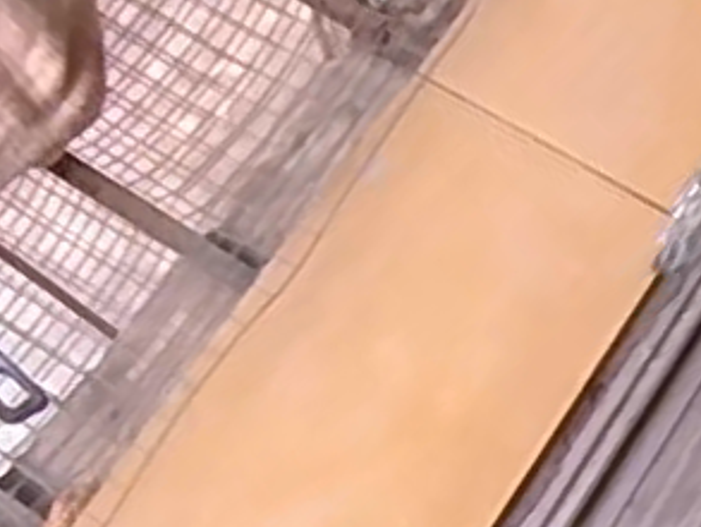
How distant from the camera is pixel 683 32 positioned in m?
0.490

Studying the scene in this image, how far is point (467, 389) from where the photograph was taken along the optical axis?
1.469 ft

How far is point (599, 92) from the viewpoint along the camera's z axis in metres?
0.485

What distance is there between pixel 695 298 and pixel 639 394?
0.039 m

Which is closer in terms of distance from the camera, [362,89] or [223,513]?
[223,513]

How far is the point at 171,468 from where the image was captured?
44.2cm

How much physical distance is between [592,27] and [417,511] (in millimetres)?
190

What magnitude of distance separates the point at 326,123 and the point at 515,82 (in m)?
0.078

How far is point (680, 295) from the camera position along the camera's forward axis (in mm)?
457

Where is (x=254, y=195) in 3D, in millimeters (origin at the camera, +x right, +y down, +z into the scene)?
(-34, -25, 515)

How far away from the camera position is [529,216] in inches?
18.47

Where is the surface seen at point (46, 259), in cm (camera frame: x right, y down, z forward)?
(-10.7, -0.1, 51.0)

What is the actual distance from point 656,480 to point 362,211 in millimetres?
136

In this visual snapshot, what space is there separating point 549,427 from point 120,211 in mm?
181

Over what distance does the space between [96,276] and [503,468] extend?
6.58 inches

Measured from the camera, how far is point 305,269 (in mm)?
461

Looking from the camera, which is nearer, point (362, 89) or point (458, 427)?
point (458, 427)

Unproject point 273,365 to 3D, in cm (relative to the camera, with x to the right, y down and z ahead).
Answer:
(-2.4, 3.3, 44.8)

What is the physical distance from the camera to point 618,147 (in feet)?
1.565

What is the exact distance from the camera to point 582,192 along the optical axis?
1.545ft
